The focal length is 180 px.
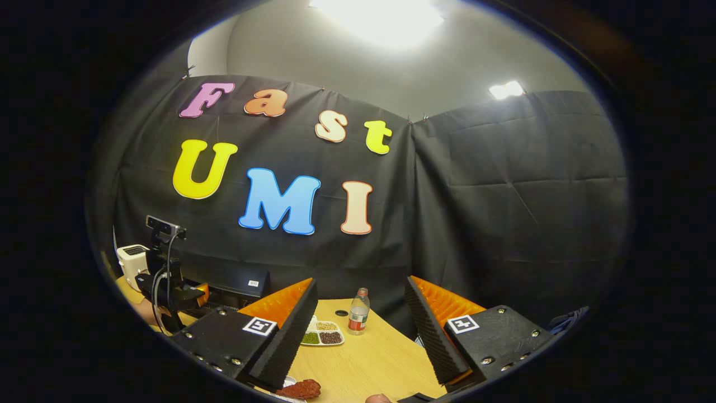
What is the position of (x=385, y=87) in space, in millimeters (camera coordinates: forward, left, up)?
(1114, -196, 1042)

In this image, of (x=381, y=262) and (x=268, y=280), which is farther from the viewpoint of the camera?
(x=381, y=262)

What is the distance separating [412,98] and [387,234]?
1.22 meters

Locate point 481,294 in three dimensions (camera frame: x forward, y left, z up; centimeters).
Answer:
(68.1, -64.3, -53.1)

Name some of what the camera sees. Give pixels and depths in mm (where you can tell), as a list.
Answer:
- oven [238, 285]: 372 mm
- wooden table [380, 358]

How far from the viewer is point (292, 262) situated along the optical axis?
2.410ft

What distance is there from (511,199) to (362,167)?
801 millimetres

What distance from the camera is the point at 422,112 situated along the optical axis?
1.22 meters

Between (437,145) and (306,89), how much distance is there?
0.89 metres

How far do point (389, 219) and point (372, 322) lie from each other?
60.4 cm

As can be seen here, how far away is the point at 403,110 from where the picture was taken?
3.934ft

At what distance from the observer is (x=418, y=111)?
1.21 meters

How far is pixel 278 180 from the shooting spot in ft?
2.42

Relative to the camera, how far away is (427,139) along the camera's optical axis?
1.06 m

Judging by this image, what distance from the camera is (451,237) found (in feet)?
2.88

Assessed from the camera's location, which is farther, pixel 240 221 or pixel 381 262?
pixel 381 262

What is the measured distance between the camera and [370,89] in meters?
1.08

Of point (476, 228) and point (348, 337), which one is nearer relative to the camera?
point (348, 337)
